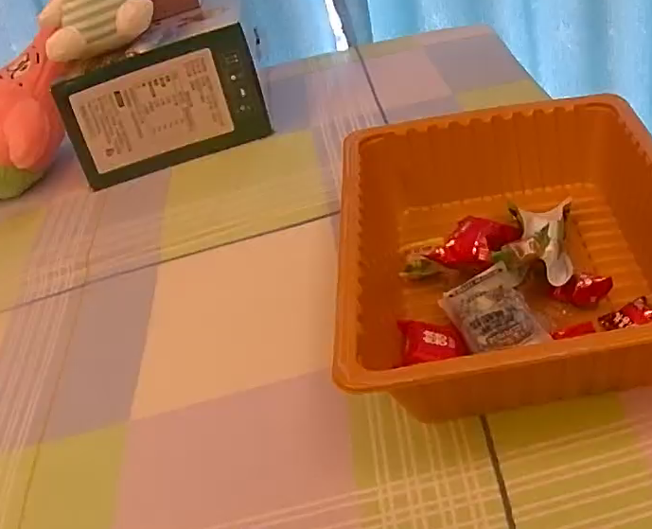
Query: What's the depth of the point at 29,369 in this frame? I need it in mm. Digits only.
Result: 522
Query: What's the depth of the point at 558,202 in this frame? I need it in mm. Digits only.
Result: 515
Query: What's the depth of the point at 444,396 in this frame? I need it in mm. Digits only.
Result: 355
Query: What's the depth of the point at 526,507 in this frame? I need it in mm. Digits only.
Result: 324
